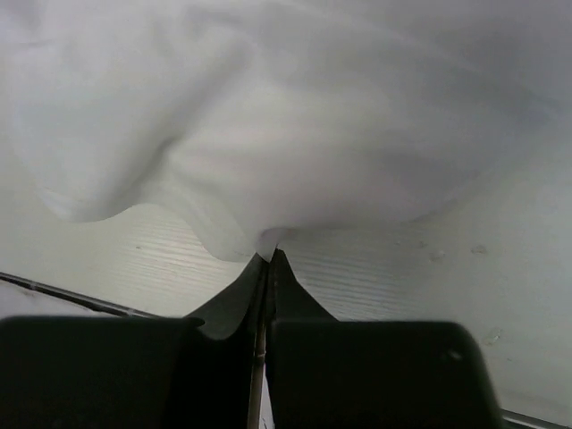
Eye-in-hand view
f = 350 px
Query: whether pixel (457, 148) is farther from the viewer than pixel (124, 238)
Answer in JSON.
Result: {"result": false}
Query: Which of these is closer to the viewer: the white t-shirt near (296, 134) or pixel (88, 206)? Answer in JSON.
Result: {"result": "white t-shirt near (296, 134)"}
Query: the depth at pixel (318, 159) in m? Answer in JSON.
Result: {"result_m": 0.125}
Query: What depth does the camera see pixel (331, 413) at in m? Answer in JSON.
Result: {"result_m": 0.029}
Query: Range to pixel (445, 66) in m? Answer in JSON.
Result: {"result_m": 0.095}
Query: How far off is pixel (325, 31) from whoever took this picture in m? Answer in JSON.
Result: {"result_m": 0.100}
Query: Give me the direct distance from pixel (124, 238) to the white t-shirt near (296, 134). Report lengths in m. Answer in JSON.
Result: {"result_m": 0.123}
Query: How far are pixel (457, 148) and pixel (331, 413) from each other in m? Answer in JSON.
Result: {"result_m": 0.099}
